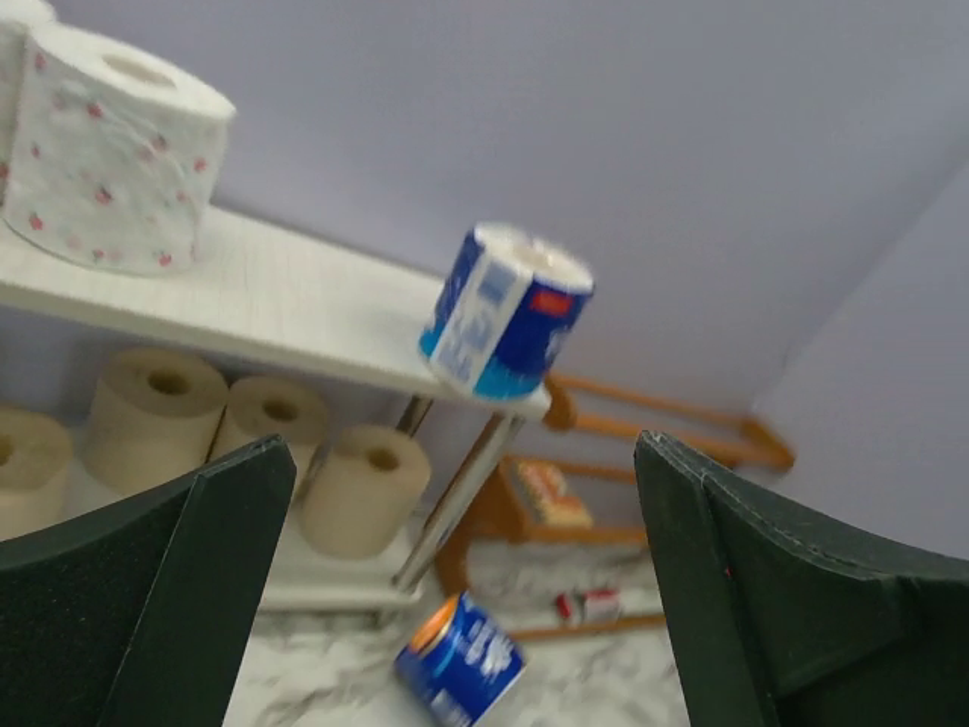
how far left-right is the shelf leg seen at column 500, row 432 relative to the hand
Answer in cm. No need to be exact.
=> 2 to the right
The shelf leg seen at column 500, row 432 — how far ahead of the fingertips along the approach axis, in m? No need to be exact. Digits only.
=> 0.22
